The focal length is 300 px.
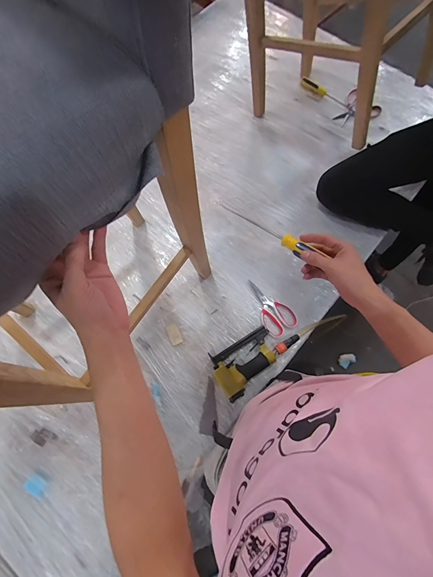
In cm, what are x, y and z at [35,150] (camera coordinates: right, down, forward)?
(-13.6, -10.4, 22.6)

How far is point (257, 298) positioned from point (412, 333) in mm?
499

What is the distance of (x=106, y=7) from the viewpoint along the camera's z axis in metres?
0.24

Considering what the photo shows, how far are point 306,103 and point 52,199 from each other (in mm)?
1202

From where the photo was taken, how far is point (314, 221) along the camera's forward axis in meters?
1.00

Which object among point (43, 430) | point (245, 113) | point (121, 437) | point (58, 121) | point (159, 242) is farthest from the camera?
point (245, 113)

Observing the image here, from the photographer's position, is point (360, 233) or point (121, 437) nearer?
point (121, 437)

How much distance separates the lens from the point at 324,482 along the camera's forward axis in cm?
21.4

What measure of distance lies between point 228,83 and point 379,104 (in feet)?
1.94

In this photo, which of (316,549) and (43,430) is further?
(43,430)

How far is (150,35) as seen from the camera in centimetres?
25.7

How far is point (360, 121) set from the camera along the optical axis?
839mm

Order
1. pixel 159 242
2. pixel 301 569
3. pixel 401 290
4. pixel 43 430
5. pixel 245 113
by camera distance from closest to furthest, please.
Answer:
1. pixel 301 569
2. pixel 43 430
3. pixel 159 242
4. pixel 245 113
5. pixel 401 290

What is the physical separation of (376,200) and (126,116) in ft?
2.96

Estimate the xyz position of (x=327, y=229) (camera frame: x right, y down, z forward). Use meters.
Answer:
(0.370, -0.197, 1.006)

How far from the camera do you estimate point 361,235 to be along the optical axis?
995 mm

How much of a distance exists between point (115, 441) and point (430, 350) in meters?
0.43

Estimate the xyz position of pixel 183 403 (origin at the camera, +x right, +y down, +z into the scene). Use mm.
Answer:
(-87, 308, 801)

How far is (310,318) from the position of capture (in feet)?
2.93

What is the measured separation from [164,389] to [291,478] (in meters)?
0.62

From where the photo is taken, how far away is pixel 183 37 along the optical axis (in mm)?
283

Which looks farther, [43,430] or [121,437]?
[43,430]

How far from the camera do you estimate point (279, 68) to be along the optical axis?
1187mm
